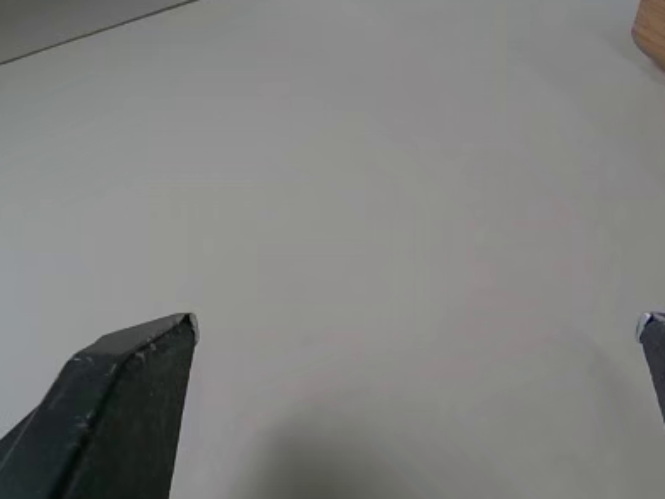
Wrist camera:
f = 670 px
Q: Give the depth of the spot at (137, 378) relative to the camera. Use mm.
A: 77
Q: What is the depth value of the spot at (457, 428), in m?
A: 0.110
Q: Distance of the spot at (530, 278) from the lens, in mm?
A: 133
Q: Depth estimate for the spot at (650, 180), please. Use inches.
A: 6.0
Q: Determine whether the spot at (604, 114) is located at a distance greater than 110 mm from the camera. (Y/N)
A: Y.
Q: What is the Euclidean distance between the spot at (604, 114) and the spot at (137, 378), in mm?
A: 142
